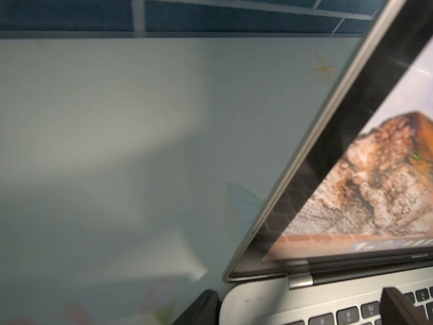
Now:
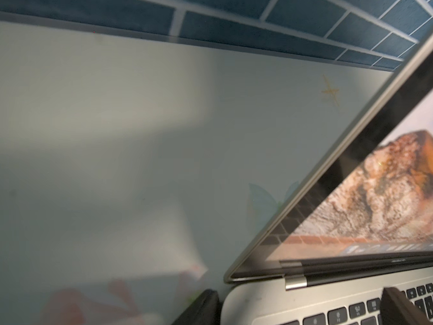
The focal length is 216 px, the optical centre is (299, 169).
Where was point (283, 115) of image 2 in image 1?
[267, 103]
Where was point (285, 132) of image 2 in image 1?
[270, 121]
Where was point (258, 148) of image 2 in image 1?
[238, 141]
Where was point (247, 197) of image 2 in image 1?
[225, 197]
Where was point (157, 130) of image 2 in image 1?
[118, 136]
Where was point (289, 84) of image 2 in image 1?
[274, 67]
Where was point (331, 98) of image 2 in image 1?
[325, 77]
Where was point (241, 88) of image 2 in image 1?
[216, 78]
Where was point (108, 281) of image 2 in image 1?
[68, 302]
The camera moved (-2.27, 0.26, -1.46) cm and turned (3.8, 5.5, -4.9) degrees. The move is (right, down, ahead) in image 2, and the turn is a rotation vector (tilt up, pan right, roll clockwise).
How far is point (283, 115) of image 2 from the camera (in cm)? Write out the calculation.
In image 1: (267, 103)
Lens distortion: small
Without the rotation = (267, 103) rotated by (-3.8, -5.5, 4.9) degrees = (251, 114)
Parallax in x = 251 − 283 = -32 px
Pixels from centre = 251 − 299 = -48 px
Depth = (focal length × move right − pixels from centre × move ahead) ÷ parallax = (216 × (-2.27) − (-48) × (-1.46)) ÷ (-32) = (-490.32 − 70.08) ÷ (-32) = -560.4 ÷ (-32) = 17.5 cm
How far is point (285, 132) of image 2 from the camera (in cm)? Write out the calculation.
In image 1: (270, 121)
Lens distortion: small
Without the rotation = (270, 121) rotated by (-3.8, -5.5, 4.9) degrees = (253, 132)
Parallax in x = 253 − 285 = -32 px
Pixels from centre = 253 − 299 = -46 px
Depth = (focal length × move right − pixels from centre × move ahead) ÷ parallax = (216 × (-2.27) − (-46) × (-1.46)) ÷ (-32) = (-490.32 − 67.16) ÷ (-32) = -557.48 ÷ (-32) = 17.4 cm
